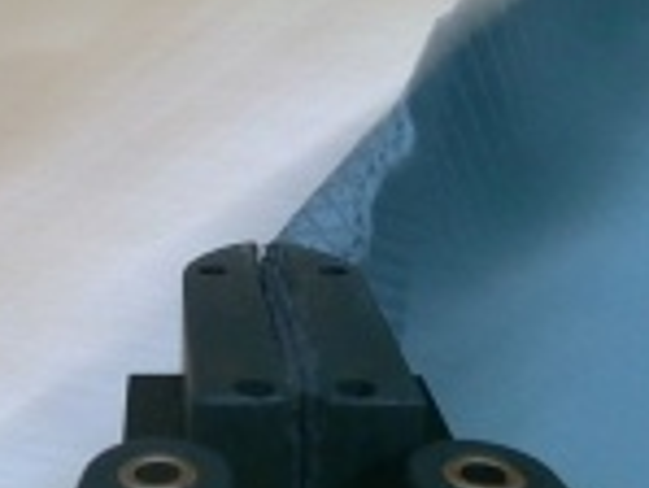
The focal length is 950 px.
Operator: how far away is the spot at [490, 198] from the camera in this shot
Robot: 17.8 centimetres
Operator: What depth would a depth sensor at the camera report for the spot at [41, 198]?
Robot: 17.5 centimetres
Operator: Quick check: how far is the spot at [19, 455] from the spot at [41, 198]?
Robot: 5.1 centimetres
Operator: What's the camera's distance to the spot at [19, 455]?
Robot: 15.0 centimetres
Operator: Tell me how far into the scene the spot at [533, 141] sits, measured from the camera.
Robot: 18.4 centimetres
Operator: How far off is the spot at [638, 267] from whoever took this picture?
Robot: 17.5 centimetres
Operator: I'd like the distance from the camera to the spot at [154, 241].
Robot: 17.2 centimetres
